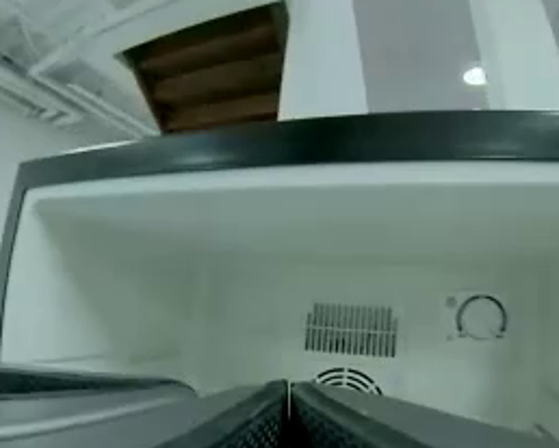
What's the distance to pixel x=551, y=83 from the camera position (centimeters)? 100.6 cm.
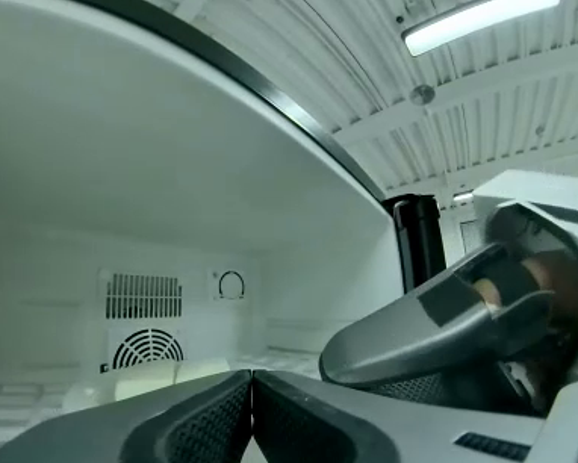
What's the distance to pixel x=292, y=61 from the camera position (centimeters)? 216.0 cm.
